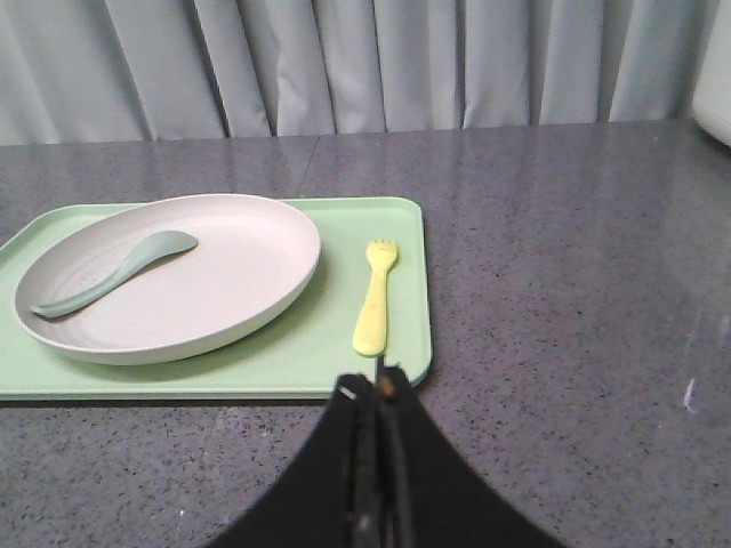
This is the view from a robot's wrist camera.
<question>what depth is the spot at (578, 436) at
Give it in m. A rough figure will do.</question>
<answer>0.31 metres.</answer>
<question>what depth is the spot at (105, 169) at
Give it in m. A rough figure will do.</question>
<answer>0.70 metres.</answer>
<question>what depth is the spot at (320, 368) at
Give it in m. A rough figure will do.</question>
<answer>0.36 metres.</answer>
